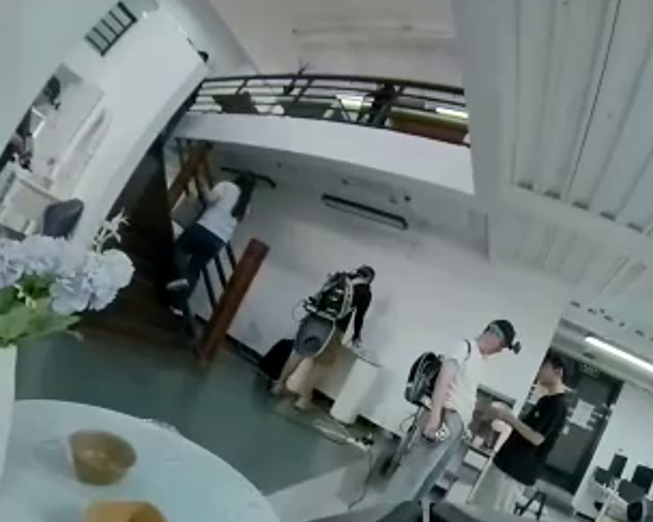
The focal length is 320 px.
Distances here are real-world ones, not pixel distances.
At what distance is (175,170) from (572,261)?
15.636ft

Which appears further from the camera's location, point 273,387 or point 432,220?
point 432,220

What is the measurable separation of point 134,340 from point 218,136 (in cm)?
271.5

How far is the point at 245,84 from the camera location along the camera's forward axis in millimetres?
4644

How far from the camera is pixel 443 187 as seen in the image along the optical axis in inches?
102.05

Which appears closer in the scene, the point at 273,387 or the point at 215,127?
the point at 273,387

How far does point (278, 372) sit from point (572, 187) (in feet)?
10.605

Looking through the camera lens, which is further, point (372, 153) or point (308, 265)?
point (308, 265)

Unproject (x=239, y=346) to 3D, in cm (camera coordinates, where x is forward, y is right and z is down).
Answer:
(395.9, -108.6, 100.3)

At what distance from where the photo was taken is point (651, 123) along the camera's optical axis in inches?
44.70

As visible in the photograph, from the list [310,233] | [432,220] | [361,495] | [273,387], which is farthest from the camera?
[310,233]

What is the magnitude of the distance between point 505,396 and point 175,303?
3390 millimetres

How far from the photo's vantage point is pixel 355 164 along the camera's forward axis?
3065mm

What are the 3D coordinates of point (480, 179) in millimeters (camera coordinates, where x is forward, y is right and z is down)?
(2232, 1081, -645)

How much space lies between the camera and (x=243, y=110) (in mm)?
4518

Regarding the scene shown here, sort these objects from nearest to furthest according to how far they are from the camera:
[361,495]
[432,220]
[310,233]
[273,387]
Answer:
[361,495], [273,387], [432,220], [310,233]

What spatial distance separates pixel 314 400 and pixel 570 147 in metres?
3.192

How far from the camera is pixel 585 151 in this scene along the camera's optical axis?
1.596 meters

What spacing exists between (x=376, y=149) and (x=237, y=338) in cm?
268.8

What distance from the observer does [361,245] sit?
12.506 feet

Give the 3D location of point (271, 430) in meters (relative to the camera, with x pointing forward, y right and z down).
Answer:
(2.119, -0.435, 1.154)

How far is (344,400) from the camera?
304.8 cm

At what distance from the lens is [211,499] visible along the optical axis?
0.514 metres
